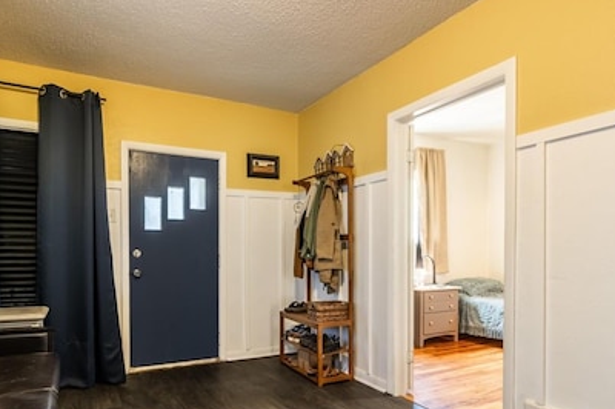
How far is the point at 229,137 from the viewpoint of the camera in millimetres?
3720

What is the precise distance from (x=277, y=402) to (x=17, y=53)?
304cm

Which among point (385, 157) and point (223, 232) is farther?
point (223, 232)

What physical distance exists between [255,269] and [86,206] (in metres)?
1.59

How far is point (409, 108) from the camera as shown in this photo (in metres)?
2.77

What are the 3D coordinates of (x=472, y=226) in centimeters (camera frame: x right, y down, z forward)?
(220, 34, 557)

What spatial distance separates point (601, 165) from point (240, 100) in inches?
111

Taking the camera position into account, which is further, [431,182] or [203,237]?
[431,182]

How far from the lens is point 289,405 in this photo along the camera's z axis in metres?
2.52

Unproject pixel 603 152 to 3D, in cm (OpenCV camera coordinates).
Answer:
(125, -21, 186)

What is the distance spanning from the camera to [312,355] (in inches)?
120

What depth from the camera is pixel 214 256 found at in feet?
11.6

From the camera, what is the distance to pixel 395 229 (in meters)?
2.84

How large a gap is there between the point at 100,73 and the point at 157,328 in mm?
2132

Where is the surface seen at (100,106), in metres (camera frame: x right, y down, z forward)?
(-1.65, -0.76, 3.05)

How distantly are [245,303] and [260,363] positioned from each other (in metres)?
0.57

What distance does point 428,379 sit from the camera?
10.4ft

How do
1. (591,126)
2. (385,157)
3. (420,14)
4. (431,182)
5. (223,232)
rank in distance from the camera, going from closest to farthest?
(591,126), (420,14), (385,157), (223,232), (431,182)

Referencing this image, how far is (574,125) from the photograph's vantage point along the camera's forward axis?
1948mm

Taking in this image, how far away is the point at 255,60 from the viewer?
2.96 metres

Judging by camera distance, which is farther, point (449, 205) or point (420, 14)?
point (449, 205)

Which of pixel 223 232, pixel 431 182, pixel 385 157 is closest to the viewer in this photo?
pixel 385 157

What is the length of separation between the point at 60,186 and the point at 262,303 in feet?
6.59
